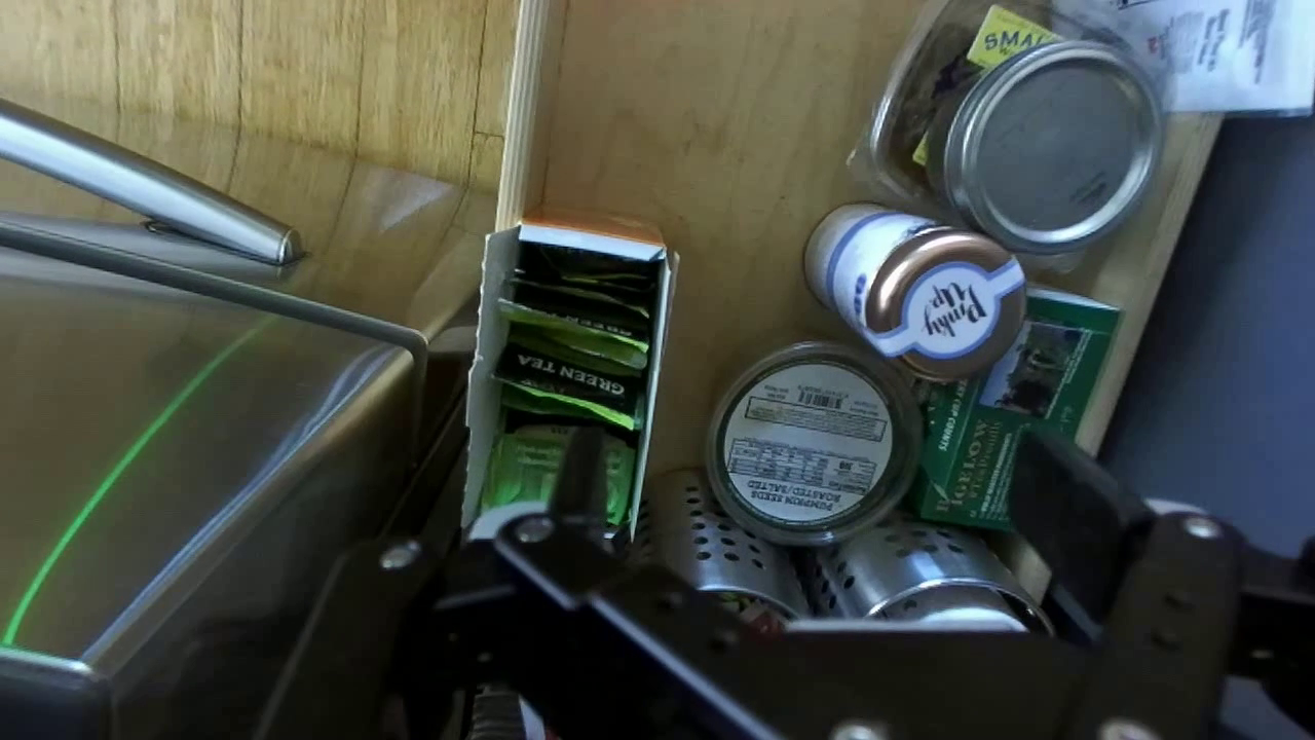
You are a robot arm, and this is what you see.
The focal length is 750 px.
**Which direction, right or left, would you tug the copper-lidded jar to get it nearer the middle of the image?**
left

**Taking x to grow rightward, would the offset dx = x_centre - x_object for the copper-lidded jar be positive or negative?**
negative

